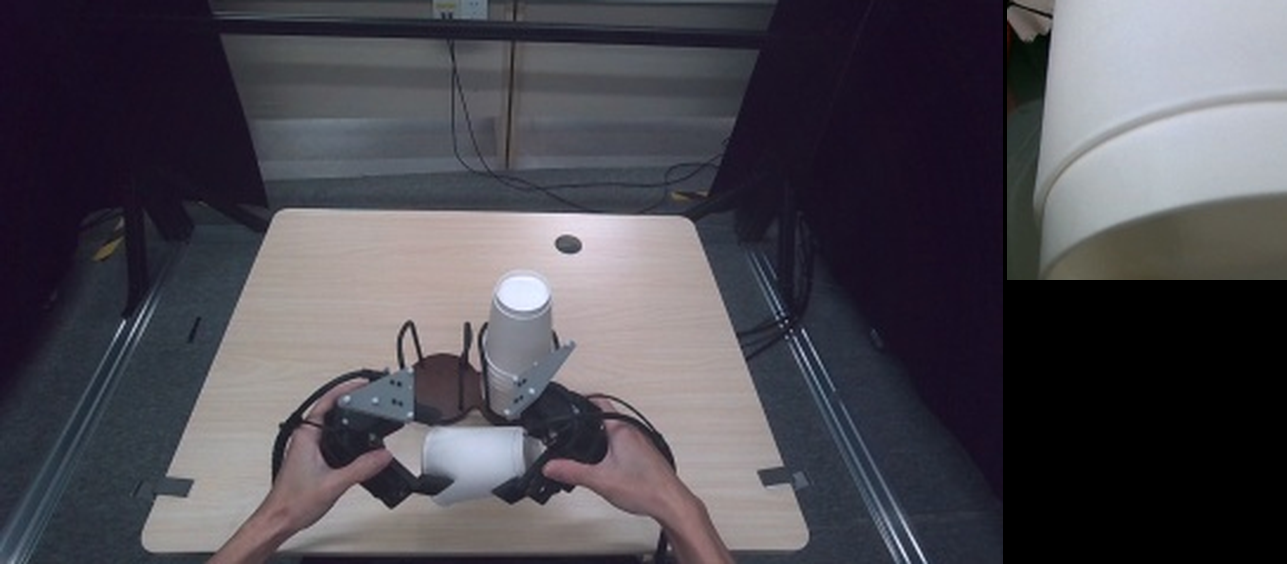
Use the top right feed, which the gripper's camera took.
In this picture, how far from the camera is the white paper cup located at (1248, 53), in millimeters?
Approx. 54mm

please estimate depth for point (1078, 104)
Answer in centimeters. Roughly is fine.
Approx. 6cm

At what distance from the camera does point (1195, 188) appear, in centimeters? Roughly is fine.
Approx. 5cm

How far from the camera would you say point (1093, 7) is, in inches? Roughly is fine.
Approx. 3in

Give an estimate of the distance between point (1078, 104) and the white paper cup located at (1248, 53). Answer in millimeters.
Approx. 22mm

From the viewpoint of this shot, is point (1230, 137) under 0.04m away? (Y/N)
N

